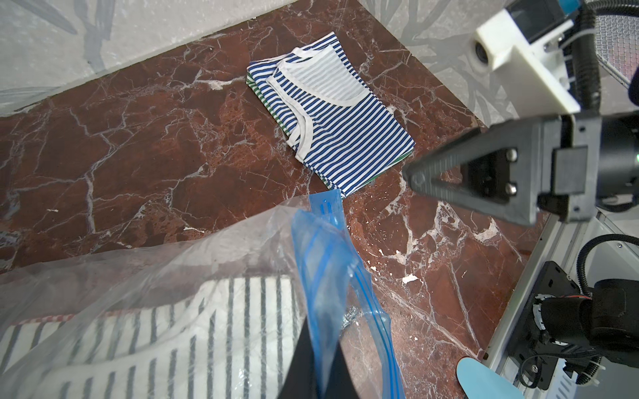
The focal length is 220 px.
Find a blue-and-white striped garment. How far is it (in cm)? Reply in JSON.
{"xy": [349, 140], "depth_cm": 39.8}
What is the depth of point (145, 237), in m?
0.297
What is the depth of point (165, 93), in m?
0.371
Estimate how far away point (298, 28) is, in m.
0.493
